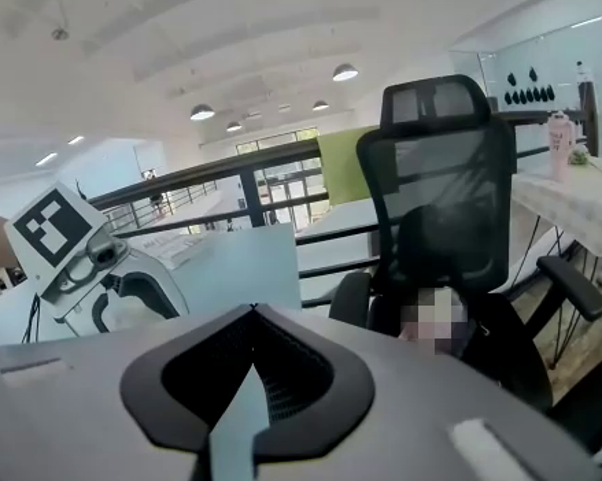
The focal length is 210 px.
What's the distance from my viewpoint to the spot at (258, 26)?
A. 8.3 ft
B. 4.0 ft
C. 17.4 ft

A. 8.3 ft

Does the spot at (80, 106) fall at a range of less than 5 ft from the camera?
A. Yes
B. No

B. No

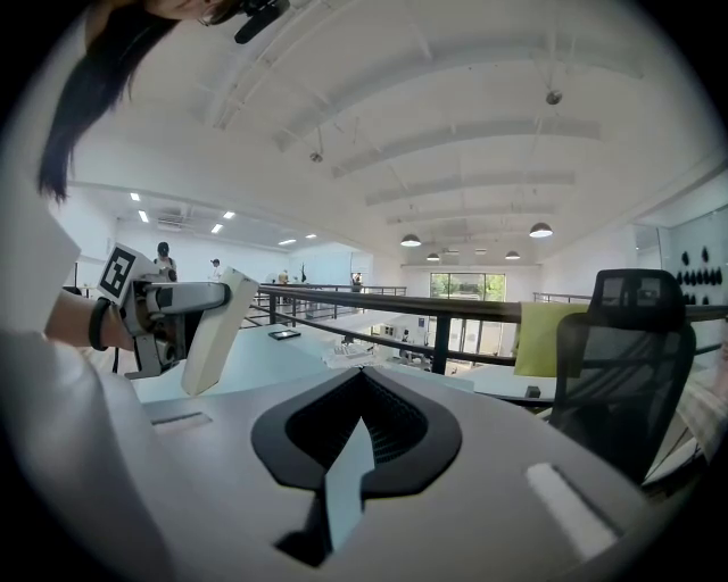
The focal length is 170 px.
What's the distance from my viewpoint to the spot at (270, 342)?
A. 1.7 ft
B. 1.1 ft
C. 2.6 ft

C. 2.6 ft

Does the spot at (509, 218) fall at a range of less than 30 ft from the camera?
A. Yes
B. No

A. Yes

